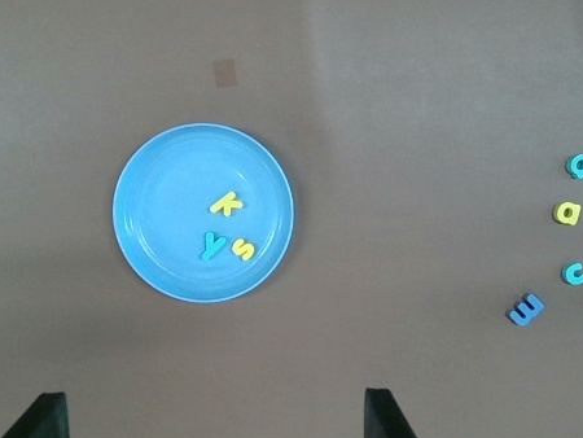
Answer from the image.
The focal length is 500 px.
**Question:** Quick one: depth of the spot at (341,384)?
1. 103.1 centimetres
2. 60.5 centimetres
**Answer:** 2.

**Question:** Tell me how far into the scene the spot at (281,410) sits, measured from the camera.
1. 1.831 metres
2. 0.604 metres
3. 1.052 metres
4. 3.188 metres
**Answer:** 2.

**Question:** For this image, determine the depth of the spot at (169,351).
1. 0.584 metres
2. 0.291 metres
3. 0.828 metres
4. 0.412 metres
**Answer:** 1.

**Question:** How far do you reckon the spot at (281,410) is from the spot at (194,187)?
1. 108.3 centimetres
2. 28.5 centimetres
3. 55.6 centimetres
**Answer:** 2.

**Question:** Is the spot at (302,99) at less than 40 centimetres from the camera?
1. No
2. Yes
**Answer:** 1.

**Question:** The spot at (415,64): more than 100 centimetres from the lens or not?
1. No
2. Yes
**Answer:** 1.

